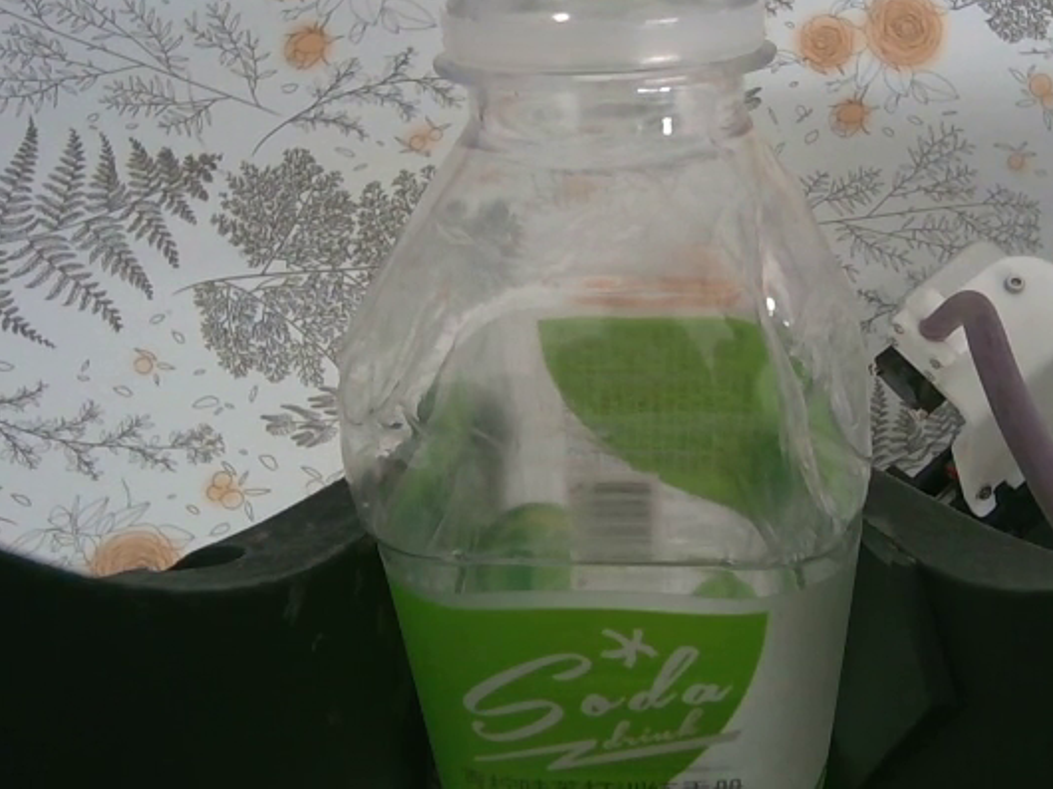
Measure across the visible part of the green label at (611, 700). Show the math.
True span ≈ 3.3 cm
Edge pixels: (418, 686), (735, 710)
Span in pixels = √((735 - 418)² + (710 - 686)²) = 318 px
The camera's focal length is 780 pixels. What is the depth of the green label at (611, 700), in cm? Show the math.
Depth = focal length · true span / span in pixels = 780 · 3.3 / 318 = 8.1 cm
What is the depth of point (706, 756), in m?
0.079
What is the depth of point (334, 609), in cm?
6.9
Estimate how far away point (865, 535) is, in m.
0.083
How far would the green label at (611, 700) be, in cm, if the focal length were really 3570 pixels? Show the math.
Depth = focal length · true span / span in pixels = 3570 · 3.3 / 318 = 37.0 cm
